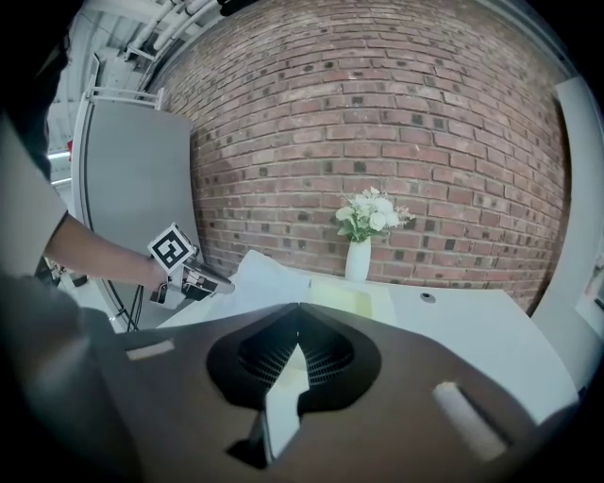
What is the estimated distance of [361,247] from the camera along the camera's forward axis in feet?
1.334

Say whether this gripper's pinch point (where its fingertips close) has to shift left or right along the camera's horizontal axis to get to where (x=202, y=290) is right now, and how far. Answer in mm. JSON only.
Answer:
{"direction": "left", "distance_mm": 204}

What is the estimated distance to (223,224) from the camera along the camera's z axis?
68.9 centimetres

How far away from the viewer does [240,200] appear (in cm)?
61.1

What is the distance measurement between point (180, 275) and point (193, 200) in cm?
73.2

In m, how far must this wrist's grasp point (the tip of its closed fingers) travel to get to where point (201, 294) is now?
0.274

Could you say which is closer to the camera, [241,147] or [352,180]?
[352,180]

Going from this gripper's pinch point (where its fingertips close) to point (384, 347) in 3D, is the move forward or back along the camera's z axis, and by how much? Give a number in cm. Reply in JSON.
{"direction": "back", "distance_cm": 6.0}

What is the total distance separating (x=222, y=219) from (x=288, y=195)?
1.306 ft

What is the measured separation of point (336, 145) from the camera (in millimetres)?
422

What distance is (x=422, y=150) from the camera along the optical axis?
333 mm

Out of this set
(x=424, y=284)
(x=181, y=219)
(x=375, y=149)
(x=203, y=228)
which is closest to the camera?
(x=375, y=149)

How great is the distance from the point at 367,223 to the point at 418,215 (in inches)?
9.81

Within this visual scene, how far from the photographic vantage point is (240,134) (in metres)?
0.517

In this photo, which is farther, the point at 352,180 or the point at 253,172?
the point at 253,172

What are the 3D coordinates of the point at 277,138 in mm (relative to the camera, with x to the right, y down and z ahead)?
(-90, -374, 475)

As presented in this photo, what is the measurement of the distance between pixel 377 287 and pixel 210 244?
870mm

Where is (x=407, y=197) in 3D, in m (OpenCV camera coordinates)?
(0.345, -0.128, 0.395)

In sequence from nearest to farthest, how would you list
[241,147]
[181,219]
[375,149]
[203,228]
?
1. [375,149]
2. [241,147]
3. [181,219]
4. [203,228]

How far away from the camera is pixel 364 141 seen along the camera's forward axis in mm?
388

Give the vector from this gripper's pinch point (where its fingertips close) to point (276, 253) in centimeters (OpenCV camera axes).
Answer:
(-10.2, 2.1, 51.7)

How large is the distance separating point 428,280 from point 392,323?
348 millimetres

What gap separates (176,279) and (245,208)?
0.455m

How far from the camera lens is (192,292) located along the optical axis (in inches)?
9.76

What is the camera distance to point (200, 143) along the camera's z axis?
0.601 meters

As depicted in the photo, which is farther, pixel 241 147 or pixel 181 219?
pixel 181 219

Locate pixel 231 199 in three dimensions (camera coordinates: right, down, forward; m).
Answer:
(-0.331, -0.176, 0.626)
